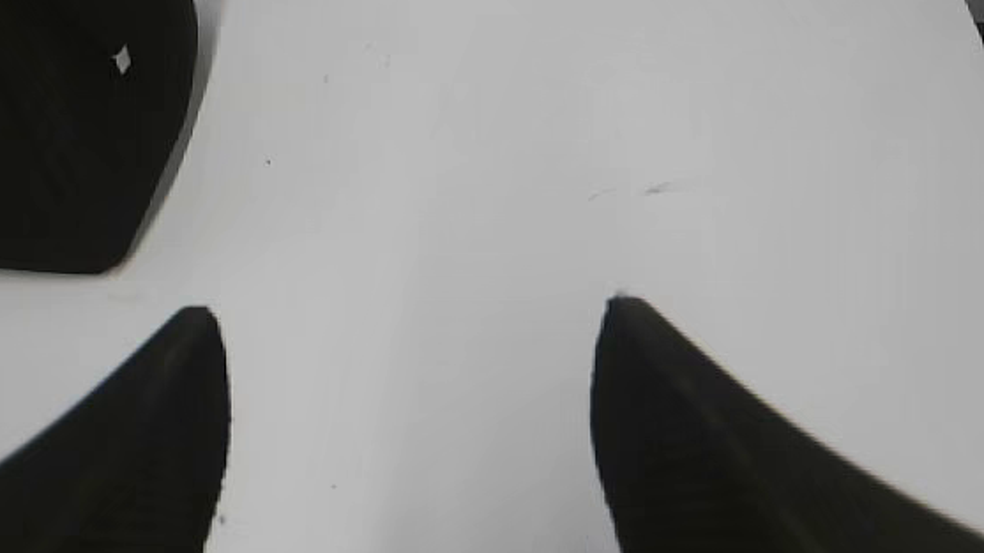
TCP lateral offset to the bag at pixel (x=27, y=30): left 13.2 centimeters
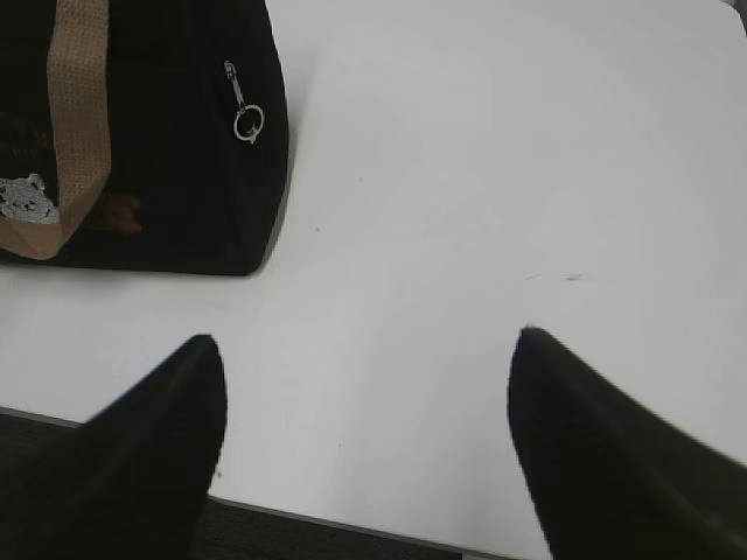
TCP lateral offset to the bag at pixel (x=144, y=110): left 11.4 centimeters
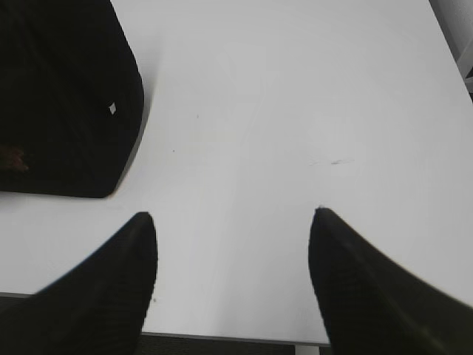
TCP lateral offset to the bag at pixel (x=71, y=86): left 13.1 centimeters
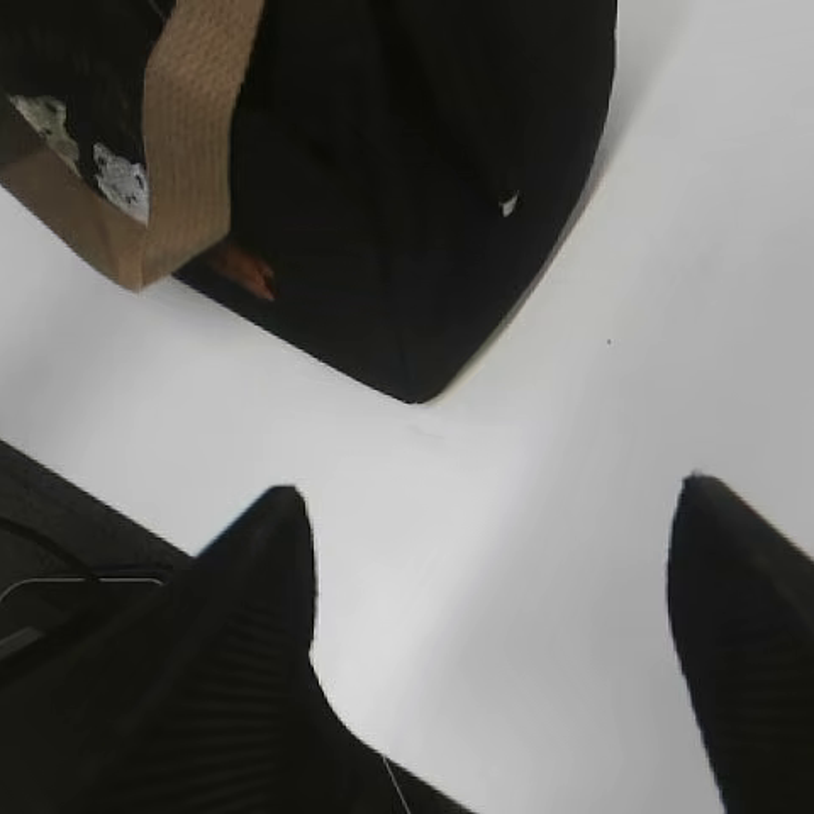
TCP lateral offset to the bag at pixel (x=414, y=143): left 2.0 centimeters
